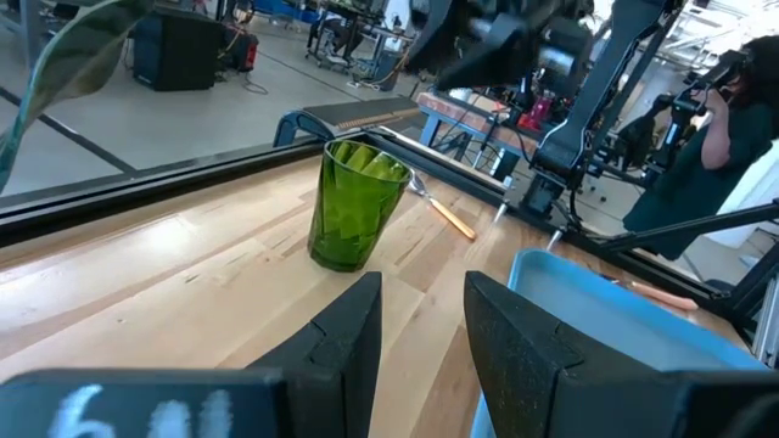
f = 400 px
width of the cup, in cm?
approx. 7.3 cm
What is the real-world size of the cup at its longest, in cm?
approx. 13.4 cm
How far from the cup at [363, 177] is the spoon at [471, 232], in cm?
approx. 28.9 cm
